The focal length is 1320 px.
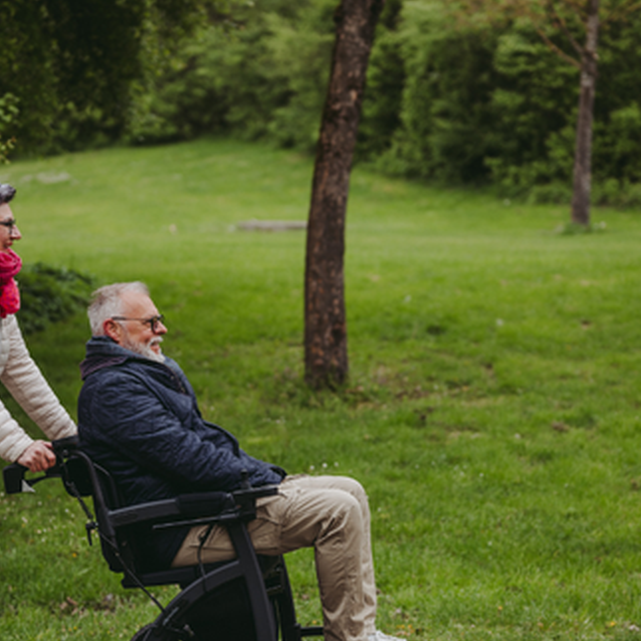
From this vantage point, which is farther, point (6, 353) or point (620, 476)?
point (620, 476)

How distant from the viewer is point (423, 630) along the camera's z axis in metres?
7.06

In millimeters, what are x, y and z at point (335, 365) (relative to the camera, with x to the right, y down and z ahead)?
(144, 439, 12919)

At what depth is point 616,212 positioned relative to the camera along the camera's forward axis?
32899mm

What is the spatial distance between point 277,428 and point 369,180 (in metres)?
34.4

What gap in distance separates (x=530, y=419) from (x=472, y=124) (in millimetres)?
31570

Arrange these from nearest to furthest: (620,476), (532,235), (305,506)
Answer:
(305,506), (620,476), (532,235)

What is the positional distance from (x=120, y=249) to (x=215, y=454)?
20.1 meters

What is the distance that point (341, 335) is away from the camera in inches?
510

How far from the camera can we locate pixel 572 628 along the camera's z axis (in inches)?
277

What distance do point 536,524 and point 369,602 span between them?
4150mm

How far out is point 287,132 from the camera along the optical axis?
53.6 metres

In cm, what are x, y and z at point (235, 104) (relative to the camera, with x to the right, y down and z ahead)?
(-379, -960, 5930)

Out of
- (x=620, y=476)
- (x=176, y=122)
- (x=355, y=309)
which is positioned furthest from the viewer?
(x=176, y=122)

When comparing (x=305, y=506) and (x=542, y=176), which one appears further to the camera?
(x=542, y=176)

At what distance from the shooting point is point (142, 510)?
5.20 meters

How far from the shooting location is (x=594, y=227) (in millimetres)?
27650

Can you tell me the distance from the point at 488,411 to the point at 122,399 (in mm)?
7645

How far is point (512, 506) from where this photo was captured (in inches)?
383

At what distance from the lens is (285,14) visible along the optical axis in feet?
197

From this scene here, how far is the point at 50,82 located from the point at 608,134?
2283cm

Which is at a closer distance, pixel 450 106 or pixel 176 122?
pixel 450 106

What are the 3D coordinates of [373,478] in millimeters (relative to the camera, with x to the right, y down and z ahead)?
(414, 1245, 10367)
